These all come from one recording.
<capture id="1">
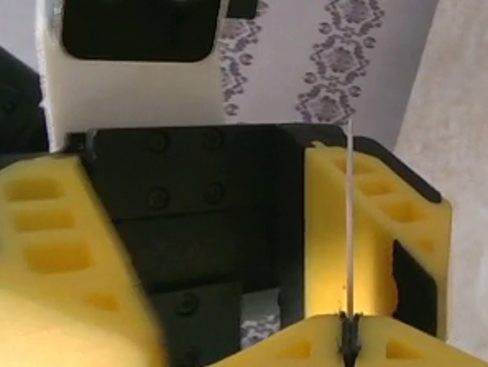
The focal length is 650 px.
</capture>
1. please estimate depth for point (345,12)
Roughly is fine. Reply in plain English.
Relative to the camera, point (345,12) sits at a depth of 72 cm.
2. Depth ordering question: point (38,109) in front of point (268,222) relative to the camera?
No
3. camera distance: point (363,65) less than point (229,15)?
No
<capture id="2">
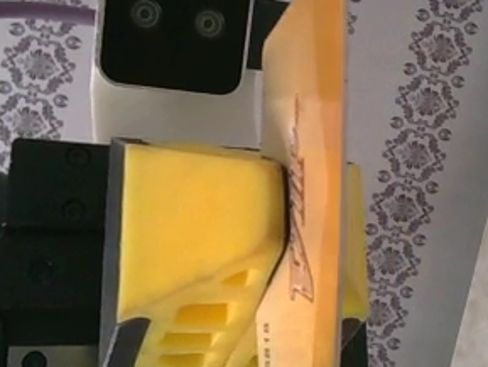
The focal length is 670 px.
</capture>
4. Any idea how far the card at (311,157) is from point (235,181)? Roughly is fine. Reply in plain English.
The actual distance between the card at (311,157) and point (235,181) is close to 2 cm.
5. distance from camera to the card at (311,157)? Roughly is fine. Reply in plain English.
The card at (311,157) has a depth from the camera of 10 cm.
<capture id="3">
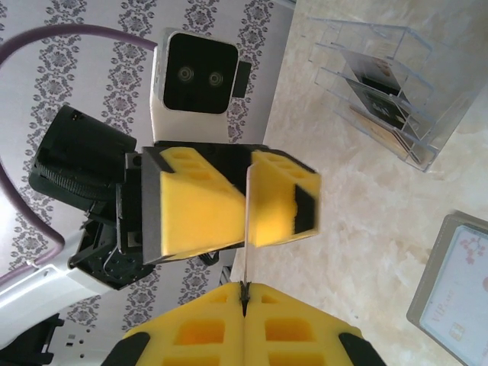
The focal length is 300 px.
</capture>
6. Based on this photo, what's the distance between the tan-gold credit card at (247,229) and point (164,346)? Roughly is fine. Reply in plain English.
Point (164,346) lies at a distance from the tan-gold credit card at (247,229) of about 5 cm.
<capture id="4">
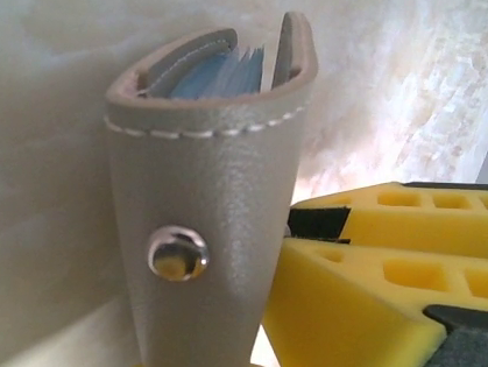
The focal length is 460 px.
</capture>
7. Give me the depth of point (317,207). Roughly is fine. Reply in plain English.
Looking through the camera, point (317,207) is about 11 cm away.
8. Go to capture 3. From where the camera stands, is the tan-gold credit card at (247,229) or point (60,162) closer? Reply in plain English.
Comparing the tan-gold credit card at (247,229) with point (60,162), the nearer to the camera is the tan-gold credit card at (247,229).
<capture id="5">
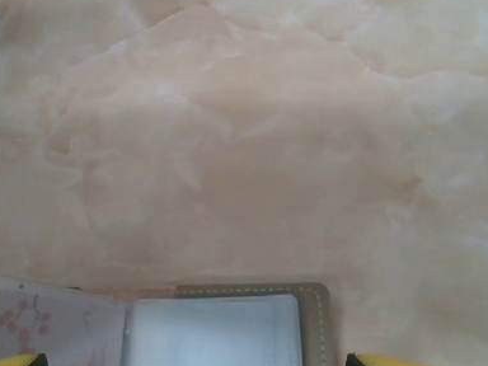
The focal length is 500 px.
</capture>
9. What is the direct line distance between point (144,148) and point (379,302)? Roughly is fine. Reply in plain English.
From point (144,148) to point (379,302) it is 12 cm.
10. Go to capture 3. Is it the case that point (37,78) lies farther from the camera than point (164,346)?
Yes
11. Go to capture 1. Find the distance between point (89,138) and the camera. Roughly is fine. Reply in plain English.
The depth at point (89,138) is 18 cm.
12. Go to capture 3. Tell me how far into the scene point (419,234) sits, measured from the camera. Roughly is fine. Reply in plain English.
From where the picture was taken, point (419,234) is about 29 cm away.
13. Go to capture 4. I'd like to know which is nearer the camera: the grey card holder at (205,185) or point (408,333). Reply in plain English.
Weighing the grey card holder at (205,185) against point (408,333) for camera distance, the nearer is the grey card holder at (205,185).
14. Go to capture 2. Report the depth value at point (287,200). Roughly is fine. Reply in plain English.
The depth at point (287,200) is 11 cm.
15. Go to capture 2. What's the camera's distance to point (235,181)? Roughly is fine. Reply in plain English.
Relative to the camera, point (235,181) sits at a depth of 12 cm.
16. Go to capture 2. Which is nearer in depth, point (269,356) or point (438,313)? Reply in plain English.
Of point (269,356) and point (438,313), nearest the camera position is point (269,356).
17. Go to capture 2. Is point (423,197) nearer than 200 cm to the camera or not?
Yes
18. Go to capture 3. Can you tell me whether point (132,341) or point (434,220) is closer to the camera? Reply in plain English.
Looking at point (132,341) and point (434,220), what sits nearer the lens is point (132,341).
